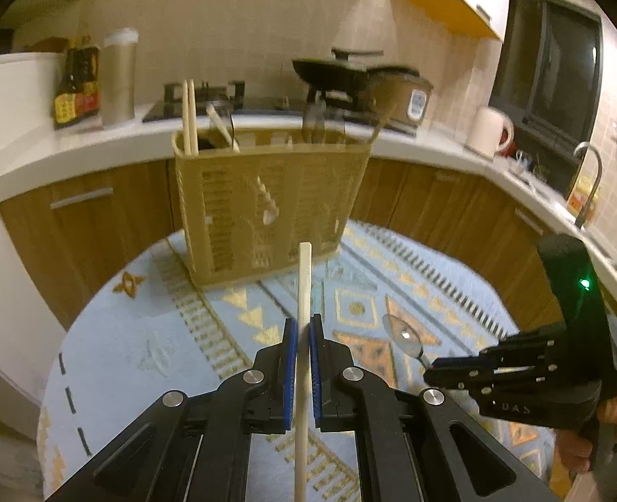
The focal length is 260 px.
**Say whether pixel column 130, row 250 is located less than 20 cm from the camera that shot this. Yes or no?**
no

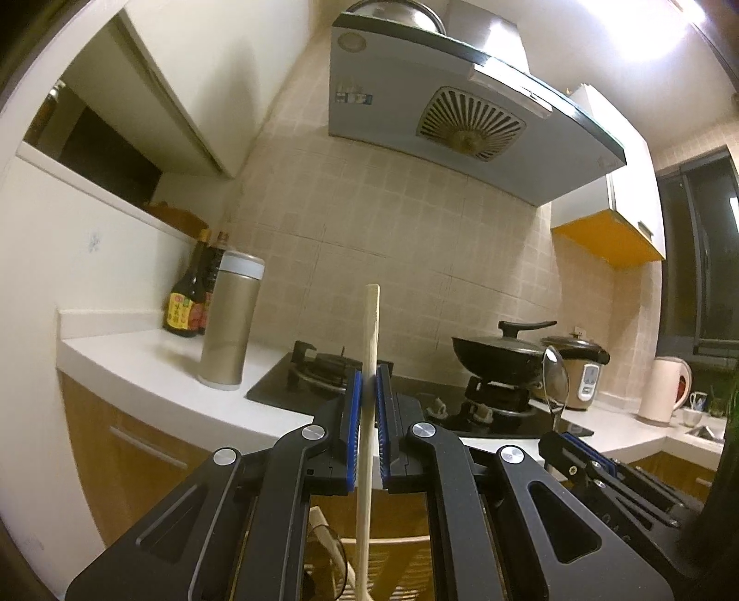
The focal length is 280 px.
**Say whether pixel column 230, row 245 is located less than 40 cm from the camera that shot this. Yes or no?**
no

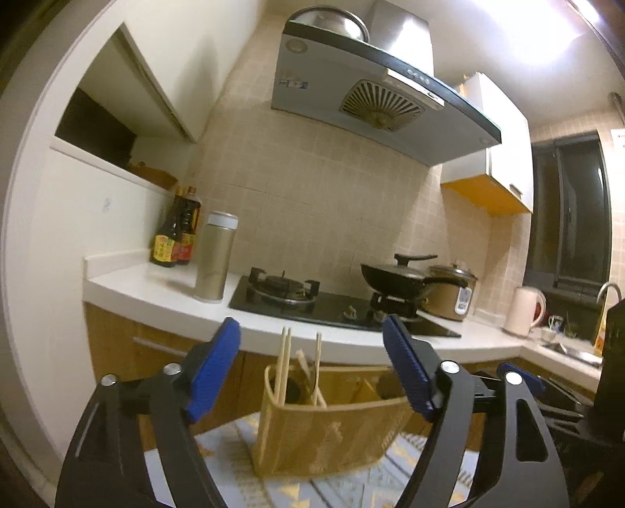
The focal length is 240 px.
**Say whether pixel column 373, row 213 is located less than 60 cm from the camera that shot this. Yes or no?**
no

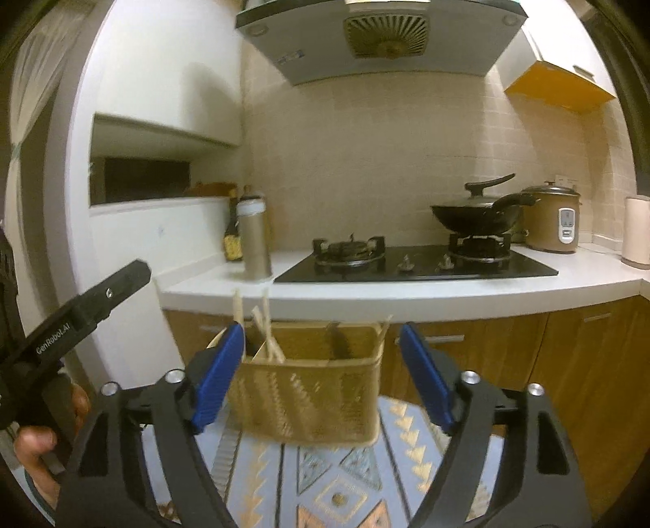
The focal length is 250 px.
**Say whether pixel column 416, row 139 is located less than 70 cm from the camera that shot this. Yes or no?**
no

